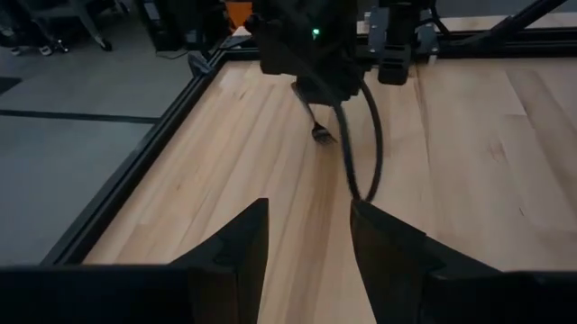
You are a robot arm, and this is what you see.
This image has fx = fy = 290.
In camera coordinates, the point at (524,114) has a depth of 409 mm.
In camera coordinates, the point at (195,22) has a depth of 2567 mm.
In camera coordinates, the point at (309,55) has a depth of 247 mm.
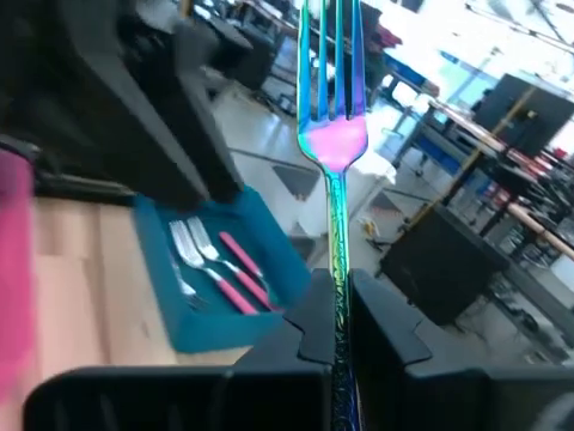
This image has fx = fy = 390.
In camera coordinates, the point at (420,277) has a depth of 2353 mm.
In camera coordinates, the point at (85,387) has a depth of 36 mm.
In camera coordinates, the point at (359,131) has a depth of 118 mm.
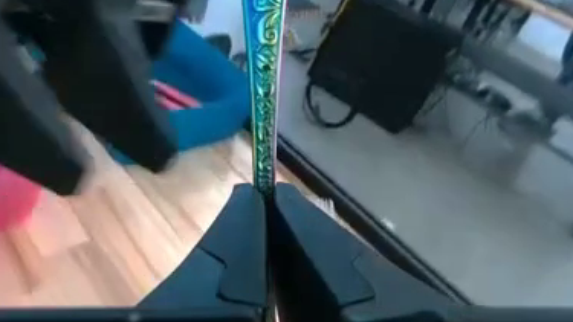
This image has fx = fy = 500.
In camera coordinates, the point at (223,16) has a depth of 2404 mm.
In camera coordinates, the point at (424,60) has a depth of 2424 mm.
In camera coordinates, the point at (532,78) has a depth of 2476 mm.
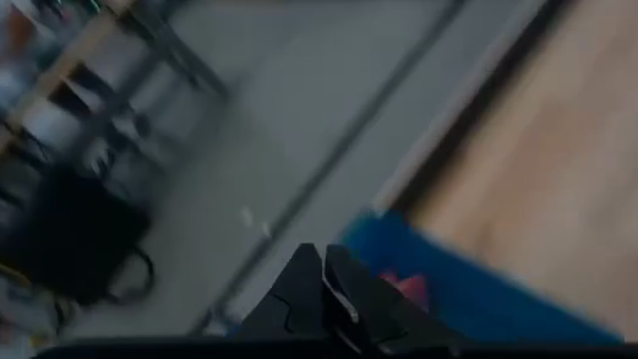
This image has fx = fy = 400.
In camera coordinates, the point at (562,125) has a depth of 340 mm.
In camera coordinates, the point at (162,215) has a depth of 2252 mm.
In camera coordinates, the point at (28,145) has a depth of 2216 mm.
